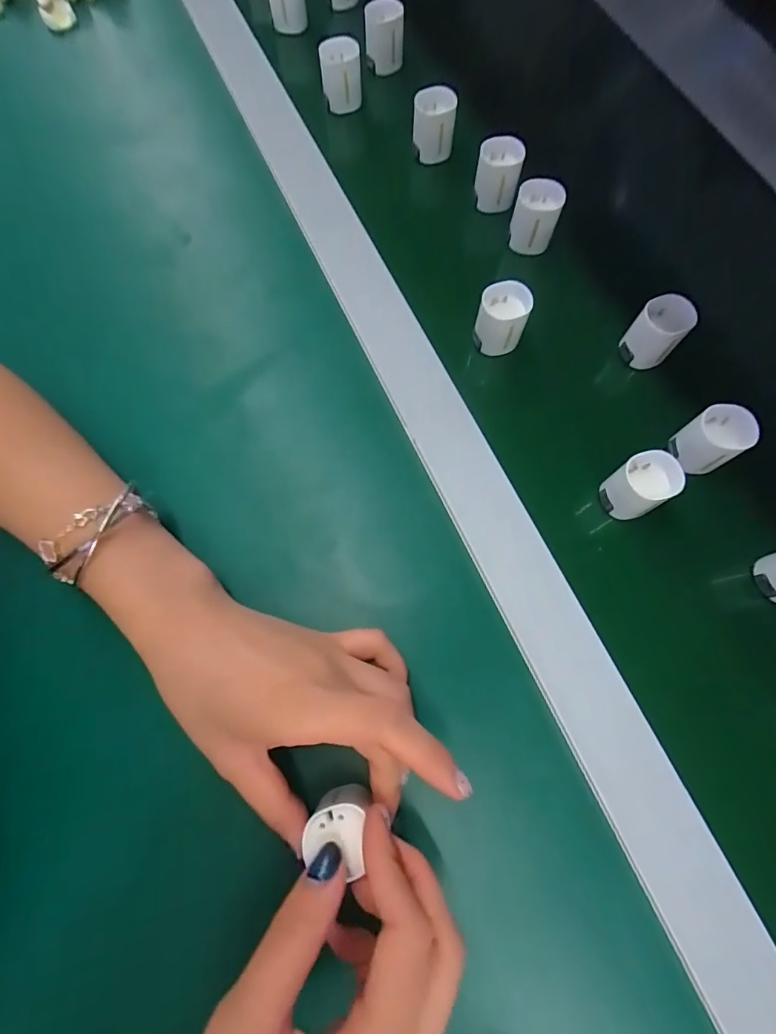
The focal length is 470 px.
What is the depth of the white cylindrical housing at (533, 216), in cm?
32.4
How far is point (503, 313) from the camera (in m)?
0.288
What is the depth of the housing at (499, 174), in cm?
34.2
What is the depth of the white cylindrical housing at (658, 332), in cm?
29.6
